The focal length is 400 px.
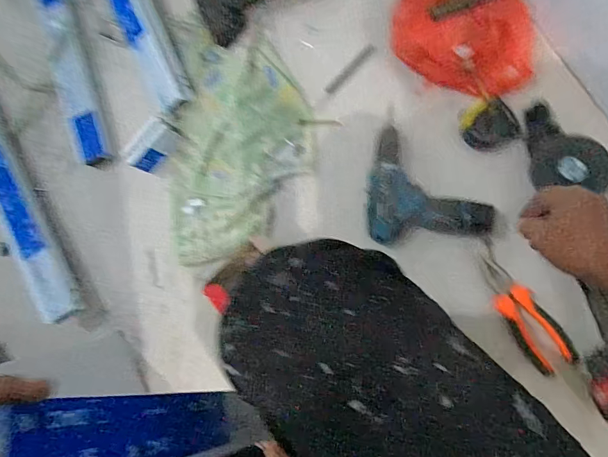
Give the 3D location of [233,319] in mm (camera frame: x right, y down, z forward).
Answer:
(-55, 70, 311)

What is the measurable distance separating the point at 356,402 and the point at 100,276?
0.614 m

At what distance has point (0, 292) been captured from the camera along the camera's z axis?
3.472 ft

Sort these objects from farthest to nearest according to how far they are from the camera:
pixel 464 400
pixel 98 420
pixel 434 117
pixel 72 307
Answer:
pixel 72 307
pixel 434 117
pixel 464 400
pixel 98 420

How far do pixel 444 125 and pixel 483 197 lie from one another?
137 mm

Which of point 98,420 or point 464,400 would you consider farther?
point 464,400

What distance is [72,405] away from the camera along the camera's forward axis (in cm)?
23.4

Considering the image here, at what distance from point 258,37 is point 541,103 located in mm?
475

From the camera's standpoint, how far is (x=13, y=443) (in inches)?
7.78

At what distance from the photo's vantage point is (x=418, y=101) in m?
0.670

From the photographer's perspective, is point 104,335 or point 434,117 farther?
point 104,335

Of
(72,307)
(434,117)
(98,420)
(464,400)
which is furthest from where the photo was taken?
(72,307)

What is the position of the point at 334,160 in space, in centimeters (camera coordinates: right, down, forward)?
(5.3, -11.8, 69.5)

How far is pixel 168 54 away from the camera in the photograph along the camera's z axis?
0.711 meters

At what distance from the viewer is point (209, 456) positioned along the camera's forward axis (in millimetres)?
320

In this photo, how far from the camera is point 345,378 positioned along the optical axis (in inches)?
13.48

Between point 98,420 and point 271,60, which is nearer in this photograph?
point 98,420

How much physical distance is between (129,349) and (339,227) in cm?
45.7

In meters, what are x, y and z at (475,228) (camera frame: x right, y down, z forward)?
(0.263, -0.001, 0.615)

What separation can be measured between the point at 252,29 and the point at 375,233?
42.3cm

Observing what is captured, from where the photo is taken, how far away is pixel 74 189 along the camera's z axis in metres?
0.786

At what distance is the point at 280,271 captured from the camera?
13.17 inches

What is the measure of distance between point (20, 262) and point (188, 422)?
0.576 meters
